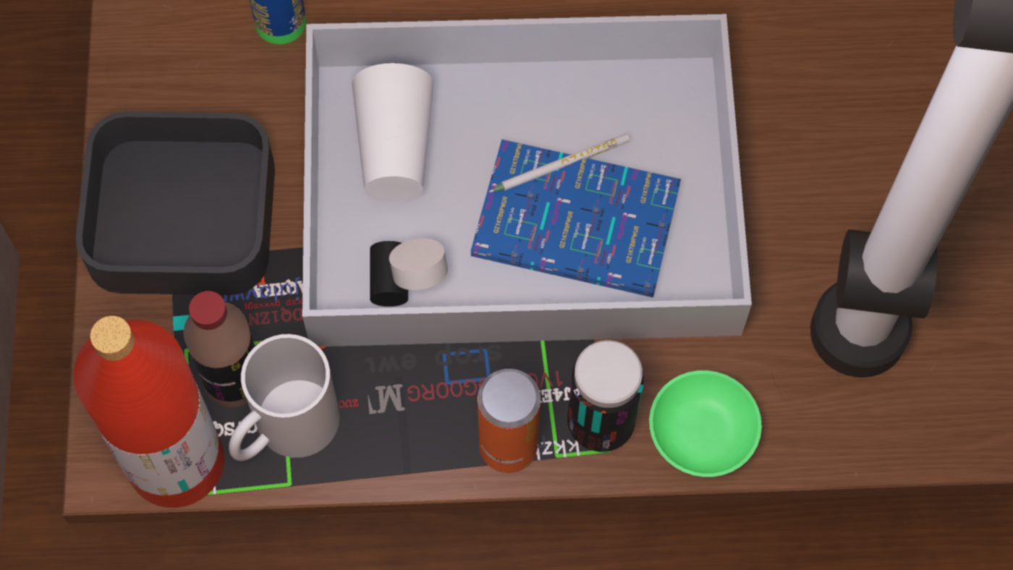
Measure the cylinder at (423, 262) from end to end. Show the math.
Physical size ≈ 4.9 cm
Endpoints: (392, 269), (445, 258)
Apparent size = √((445 − 392)² + (269 − 258)²) = 54 px
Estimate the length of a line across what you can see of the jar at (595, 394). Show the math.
Physical size ≈ 5.9 cm
Endpoints: (570, 390), (639, 401)
Apparent size = √((639 − 570)² + (401 − 390)²) = 70 px
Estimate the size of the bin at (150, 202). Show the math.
Physical size ≈ 17.7 cm
Endpoints: (79, 201), (272, 205)
Apparent size = √((272 − 79)² + (205 − 201)²) = 193 px
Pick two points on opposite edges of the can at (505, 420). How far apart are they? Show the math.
Physical size ≈ 5.1 cm
Endpoints: (478, 420), (538, 420)
Apparent size = 538 − 478 = 60 px
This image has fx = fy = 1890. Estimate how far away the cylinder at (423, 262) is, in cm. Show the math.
Depth = focal length × physical size / apparent size = 1890 × 4.9 / 54 = 171.5 cm
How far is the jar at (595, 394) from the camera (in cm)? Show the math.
Depth = focal length × physical size / apparent size = 1890 × 5.9 / 70 = 159.3 cm
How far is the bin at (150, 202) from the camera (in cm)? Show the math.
Depth = focal length × physical size / apparent size = 1890 × 17.7 / 193 = 173.3 cm
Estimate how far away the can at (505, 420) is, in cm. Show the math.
Depth = focal length × physical size / apparent size = 1890 × 5.1 / 60 = 160.7 cm
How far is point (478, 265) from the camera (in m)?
1.779
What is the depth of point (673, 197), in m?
1.793
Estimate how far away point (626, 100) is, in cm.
184.9
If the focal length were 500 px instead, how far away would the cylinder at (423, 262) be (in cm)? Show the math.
Depth = focal length × physical size / apparent size = 500 × 4.9 / 54 = 45.4 cm
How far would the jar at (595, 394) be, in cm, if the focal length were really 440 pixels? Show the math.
Depth = focal length × physical size / apparent size = 440 × 5.9 / 70 = 37.1 cm
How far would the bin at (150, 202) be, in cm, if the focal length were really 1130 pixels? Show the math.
Depth = focal length × physical size / apparent size = 1130 × 17.7 / 193 = 103.6 cm
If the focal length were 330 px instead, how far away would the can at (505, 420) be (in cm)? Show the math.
Depth = focal length × physical size / apparent size = 330 × 5.1 / 60 = 28.0 cm
